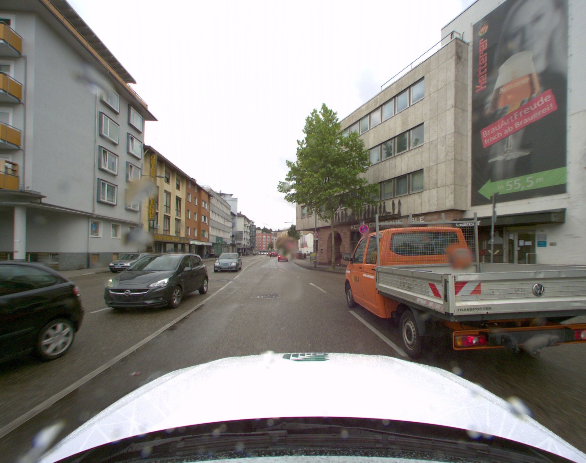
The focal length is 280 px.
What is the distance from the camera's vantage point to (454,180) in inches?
690

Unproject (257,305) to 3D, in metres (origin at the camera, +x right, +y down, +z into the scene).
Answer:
(-0.97, 2.02, 7.65)

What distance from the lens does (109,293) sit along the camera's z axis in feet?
21.9

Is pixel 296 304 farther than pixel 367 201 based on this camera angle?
No

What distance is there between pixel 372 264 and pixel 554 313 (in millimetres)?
3100

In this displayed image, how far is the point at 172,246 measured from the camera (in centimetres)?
4422

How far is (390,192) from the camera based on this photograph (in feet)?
76.5

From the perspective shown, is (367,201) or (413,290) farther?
(367,201)

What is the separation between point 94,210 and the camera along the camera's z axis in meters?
23.2

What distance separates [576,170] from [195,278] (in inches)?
701

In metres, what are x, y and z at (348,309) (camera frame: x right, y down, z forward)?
(1.39, 1.92, 6.82)

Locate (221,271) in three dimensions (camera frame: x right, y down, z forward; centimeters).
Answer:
(-518, 290, 2039)

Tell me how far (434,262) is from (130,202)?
30.0m

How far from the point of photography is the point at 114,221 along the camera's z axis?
26.4 m

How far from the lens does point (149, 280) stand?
6.95 metres

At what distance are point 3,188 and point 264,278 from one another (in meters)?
15.7

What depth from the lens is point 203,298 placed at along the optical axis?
29.0 ft

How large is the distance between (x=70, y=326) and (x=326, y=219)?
914 inches

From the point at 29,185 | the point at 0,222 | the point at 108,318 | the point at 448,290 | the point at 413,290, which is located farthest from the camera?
the point at 0,222

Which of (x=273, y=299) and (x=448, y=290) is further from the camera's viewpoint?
(x=273, y=299)

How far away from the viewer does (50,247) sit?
21.1m

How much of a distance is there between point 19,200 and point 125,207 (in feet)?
32.7

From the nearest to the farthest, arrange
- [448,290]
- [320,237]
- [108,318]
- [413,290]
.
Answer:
[448,290]
[413,290]
[108,318]
[320,237]
